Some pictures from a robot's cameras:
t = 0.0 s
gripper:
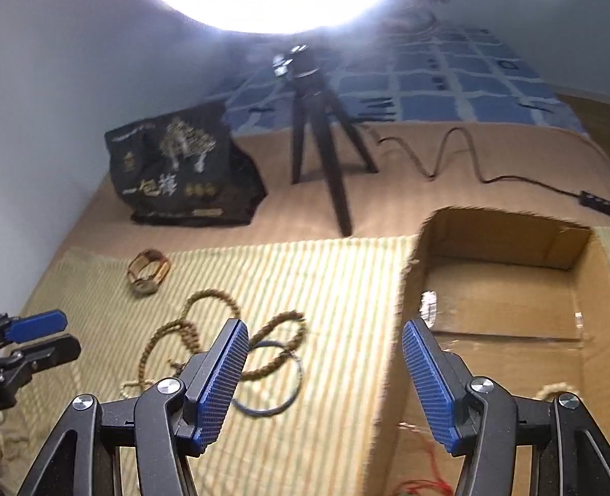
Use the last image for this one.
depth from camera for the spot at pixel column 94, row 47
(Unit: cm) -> ~47.9 centimetres
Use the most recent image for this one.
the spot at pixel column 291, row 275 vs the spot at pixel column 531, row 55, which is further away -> The spot at pixel column 531, row 55
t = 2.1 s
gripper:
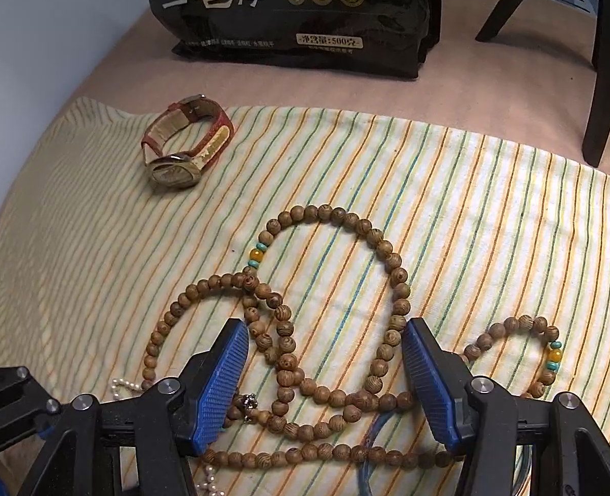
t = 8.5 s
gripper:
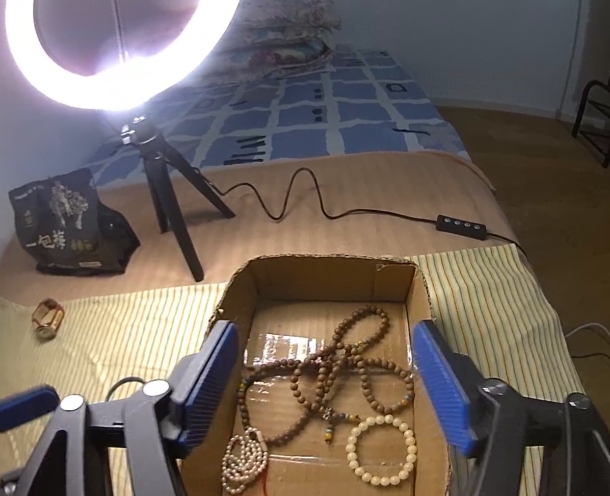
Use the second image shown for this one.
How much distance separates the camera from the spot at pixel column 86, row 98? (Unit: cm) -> ~26.6 centimetres
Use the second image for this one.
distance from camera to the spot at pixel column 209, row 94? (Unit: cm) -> ~20.4 centimetres
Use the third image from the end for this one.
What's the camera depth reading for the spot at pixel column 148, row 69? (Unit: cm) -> ~65.5 centimetres
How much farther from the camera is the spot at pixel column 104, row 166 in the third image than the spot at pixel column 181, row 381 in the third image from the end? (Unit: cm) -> 60.4 centimetres
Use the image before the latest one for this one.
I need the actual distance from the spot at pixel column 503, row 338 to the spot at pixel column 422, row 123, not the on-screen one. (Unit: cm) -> ~10.7 centimetres
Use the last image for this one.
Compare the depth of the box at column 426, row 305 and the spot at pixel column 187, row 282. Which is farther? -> The spot at pixel column 187, row 282
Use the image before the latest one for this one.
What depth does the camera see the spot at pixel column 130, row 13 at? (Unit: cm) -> ~32.2 centimetres
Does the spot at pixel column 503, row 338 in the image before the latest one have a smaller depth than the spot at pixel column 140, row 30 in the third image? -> Yep
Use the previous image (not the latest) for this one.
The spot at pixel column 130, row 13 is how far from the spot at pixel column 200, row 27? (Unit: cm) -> ~27.9 centimetres
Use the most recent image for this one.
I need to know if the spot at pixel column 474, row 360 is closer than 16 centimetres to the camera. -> Nope
